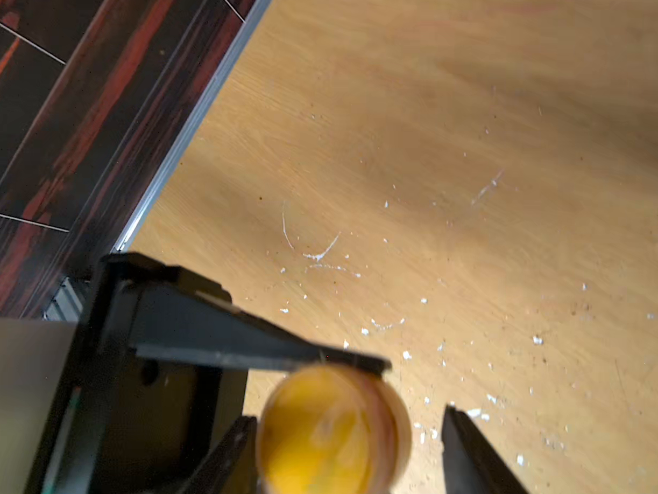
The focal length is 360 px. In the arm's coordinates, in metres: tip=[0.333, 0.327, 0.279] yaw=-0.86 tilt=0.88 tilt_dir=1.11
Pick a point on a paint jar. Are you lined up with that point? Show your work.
Paint jar: pixel (329, 458)
Where the gripper would land if lowered straight down: (343, 433)
Offset right in the image ≈ 0.003 m
Offset up in the image ≈ -0.003 m
Image right, in the arm's axes = (cos(yaw), sin(yaw)) = (cos(-0.86), sin(-0.86)) = (0.652, -0.758)
Image up, in the arm's axes = (-sin(yaw), cos(yaw)) = (0.758, 0.652)
Move = offset right × image right + offset up × image up = 0.003 × (0.652, -0.758) + (-0.003) × (0.758, 0.652) = (0.000, -0.004) m
Goal = tip + move = (0.333, 0.327) + (0.000, -0.004) = (0.333, 0.323) m
Length of the move = √(0.000² + (-0.004)²) = 0.004 m
Lined up (within 0.02 m)? 0.004 < 0.02, so yes
